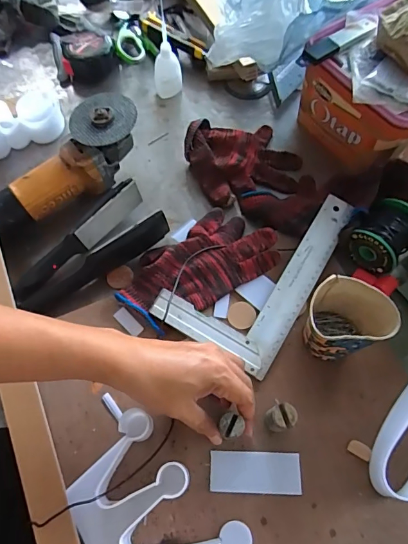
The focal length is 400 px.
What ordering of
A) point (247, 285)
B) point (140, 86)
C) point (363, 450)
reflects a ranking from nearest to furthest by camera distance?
1. point (363, 450)
2. point (247, 285)
3. point (140, 86)

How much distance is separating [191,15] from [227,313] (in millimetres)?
545

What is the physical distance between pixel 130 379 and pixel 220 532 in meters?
0.183

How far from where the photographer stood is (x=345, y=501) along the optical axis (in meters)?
0.400

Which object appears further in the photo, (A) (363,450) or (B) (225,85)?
(B) (225,85)

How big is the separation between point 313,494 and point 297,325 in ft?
0.584

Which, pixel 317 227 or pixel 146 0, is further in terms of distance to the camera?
pixel 146 0

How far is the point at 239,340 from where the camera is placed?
45.7 centimetres

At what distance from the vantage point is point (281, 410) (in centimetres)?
39.7

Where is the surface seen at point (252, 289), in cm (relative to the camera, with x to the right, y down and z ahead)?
(5.9, 2.3, 49.1)

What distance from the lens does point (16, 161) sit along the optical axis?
24.16 inches

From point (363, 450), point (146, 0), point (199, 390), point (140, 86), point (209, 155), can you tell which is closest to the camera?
point (199, 390)

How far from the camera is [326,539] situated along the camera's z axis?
385 millimetres

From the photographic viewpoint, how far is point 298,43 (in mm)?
526

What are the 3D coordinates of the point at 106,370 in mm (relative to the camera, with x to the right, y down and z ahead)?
(-86, 88, 350)

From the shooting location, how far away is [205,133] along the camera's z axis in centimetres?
60.7

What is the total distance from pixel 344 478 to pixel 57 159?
0.502m

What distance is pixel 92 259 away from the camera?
487 millimetres

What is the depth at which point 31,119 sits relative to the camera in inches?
23.25

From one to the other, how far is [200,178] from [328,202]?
0.576 feet

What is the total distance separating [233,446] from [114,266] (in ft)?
0.851

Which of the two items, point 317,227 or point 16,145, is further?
point 16,145

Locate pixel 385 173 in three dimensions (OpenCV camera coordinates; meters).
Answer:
(0.223, -0.120, 0.507)
